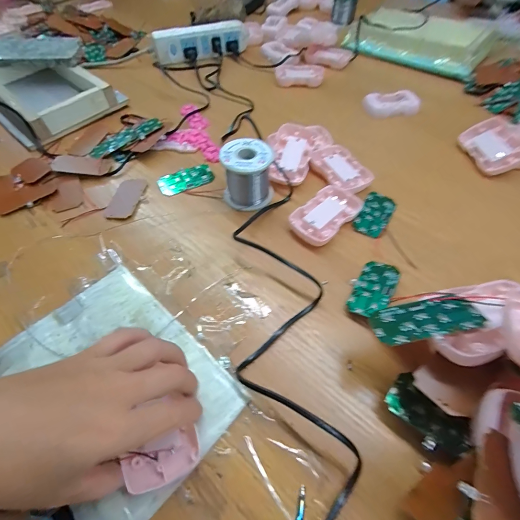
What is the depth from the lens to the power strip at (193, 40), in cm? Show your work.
Opposite edges: (152, 49), (248, 35)
True span across the view ≈ 20.0 cm
Span in the image = sqrt((248 - 152)^2 + (49 - 35)^2) = 97 px
Focal length ≈ 300 px
Distance from the camera = focal length * true span / span in the image = 300 * 20.0 / 97 = 61.9 cm
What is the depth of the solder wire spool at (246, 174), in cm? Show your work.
Opposite edges: (246, 138), (246, 211)
True span across the view ≈ 9.1 cm
Span in the image = 211 - 138 = 73 px
Distance from the camera = focal length * true span / span in the image = 300 * 9.1 / 73 = 37.4 cm
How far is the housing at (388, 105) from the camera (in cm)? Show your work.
Opposite edges: (363, 106), (420, 101)
True span across the view ≈ 9.7 cm
Span in the image = sqrt((420 - 363)^2 + (106 - 101)^2) = 57 px
Distance from the camera = focal length * true span / span in the image = 300 * 9.7 / 57 = 51.1 cm
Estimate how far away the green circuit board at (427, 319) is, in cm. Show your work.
Opposite edges: (373, 331), (477, 309)
True span across the view ≈ 7.9 cm
Span in the image = sqrt((477 - 373)^2 + (331 - 309)^2) = 106 px
Distance from the camera = focal length * true span / span in the image = 300 * 7.9 / 106 = 22.4 cm
